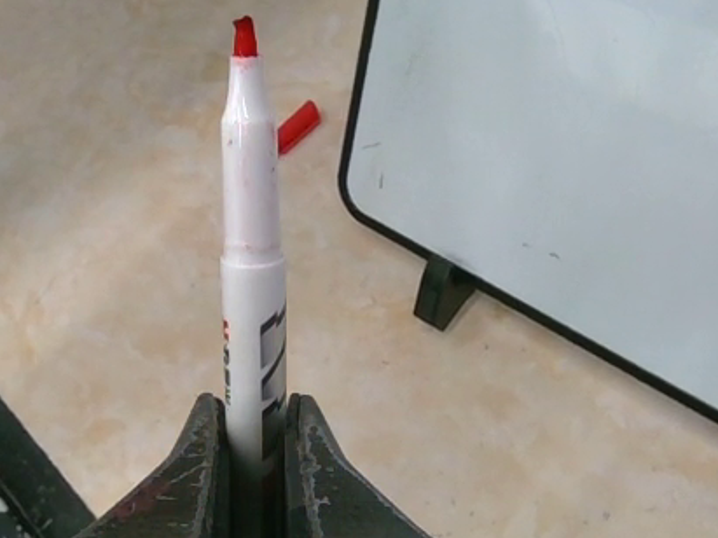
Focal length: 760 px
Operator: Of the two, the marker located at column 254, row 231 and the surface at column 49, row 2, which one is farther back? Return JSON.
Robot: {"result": "surface at column 49, row 2"}
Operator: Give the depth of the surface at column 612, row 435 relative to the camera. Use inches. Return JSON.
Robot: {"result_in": 13.0}
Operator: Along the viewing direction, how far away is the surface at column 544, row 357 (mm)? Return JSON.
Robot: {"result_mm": 355}
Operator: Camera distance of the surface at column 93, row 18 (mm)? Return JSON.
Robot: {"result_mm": 566}
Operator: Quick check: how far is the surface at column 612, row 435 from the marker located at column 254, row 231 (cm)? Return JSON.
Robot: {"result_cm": 26.5}
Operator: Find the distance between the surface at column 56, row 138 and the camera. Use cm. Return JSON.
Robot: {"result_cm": 50.4}
